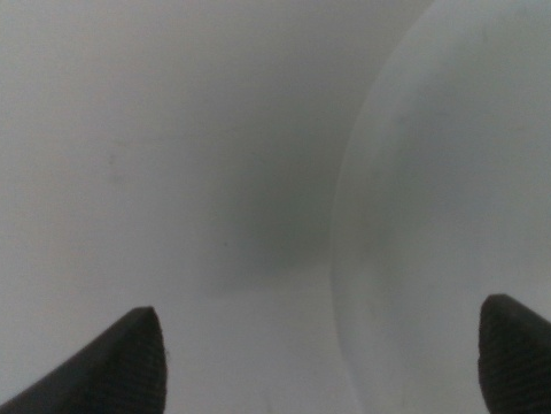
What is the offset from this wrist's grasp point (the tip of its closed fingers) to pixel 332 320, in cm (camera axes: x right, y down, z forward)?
(0.5, 0.3, 3.6)

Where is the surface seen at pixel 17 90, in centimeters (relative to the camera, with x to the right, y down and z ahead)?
(-7.6, -3.5, 16.1)

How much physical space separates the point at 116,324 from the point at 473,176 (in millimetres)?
119

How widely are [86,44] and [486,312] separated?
137mm

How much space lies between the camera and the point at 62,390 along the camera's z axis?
84mm

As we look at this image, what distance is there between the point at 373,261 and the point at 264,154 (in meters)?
0.048

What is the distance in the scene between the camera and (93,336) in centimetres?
15.4

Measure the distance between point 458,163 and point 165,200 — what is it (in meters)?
0.095

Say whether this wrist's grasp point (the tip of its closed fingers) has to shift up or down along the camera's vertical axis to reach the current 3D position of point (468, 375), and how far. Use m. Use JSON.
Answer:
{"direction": "down", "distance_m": 0.020}

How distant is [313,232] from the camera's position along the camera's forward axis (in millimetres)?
160

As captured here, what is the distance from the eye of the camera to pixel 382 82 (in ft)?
0.552

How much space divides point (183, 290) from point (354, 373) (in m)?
0.056

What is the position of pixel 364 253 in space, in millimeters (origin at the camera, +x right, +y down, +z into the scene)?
(28, 15, 161)

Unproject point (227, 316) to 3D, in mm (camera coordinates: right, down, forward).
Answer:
(-14, 32, 153)

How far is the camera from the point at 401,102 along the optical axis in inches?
6.66

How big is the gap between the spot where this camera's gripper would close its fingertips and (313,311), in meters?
0.036

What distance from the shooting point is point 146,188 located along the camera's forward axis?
15.8 cm

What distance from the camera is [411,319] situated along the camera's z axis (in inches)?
6.23

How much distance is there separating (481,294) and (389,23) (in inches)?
3.66

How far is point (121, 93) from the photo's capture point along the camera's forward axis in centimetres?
16.2

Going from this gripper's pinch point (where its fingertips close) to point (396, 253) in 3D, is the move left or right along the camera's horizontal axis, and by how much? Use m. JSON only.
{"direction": "right", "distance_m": 0.027}

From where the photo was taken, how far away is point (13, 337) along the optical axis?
0.150 meters
